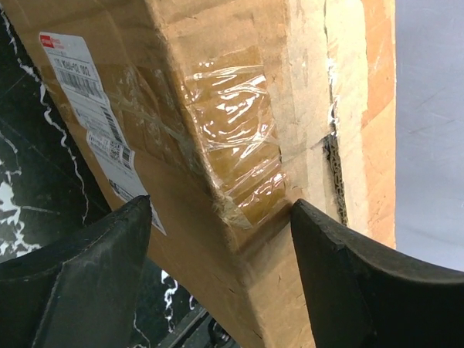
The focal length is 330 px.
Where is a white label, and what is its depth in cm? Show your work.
Location: (66, 48)
Edge pixels: (59, 34), (103, 135)
Span in the image = √((103 − 59)² + (135 − 34)²) = 110 px
True span ≈ 5.1 cm
Depth = focal length × true span / span in the image = 330 × 5.1 / 110 = 15.3 cm
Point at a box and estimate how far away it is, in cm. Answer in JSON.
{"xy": [218, 78], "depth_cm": 10.1}
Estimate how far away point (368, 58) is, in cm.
14.6
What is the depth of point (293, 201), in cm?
13.6
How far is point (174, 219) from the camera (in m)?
0.15
